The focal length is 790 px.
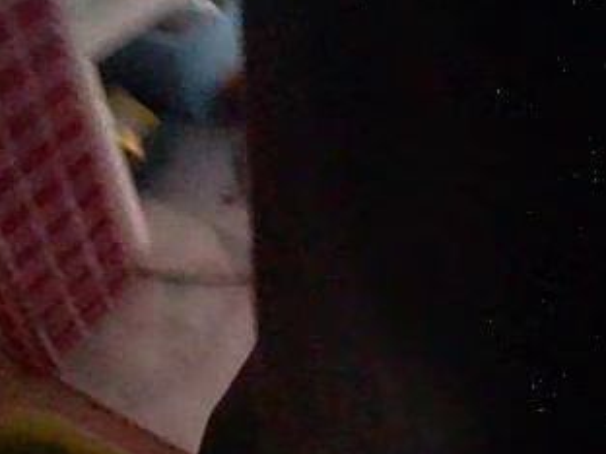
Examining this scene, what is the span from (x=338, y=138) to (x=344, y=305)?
0.046ft

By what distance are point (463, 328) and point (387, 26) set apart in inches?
0.92

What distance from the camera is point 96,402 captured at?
0.994 metres

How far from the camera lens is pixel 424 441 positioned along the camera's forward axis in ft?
0.211

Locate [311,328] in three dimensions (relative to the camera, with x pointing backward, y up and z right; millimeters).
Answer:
(-68, -9, 1)

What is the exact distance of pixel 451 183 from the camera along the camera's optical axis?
2.18 inches

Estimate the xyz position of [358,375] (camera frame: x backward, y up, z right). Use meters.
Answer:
(-0.066, -0.012, 0.005)

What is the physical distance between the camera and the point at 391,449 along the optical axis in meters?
0.066

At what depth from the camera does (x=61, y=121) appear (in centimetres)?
84.5

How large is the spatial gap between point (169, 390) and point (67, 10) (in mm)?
467

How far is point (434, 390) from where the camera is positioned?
2.47 inches

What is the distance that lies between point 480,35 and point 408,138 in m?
0.010

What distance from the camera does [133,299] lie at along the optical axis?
1.072 metres

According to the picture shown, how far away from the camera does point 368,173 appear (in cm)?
6.1

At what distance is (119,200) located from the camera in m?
0.969

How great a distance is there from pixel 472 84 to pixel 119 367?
1019 millimetres

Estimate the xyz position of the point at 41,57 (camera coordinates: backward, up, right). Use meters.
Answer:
(-0.791, 0.167, -0.255)
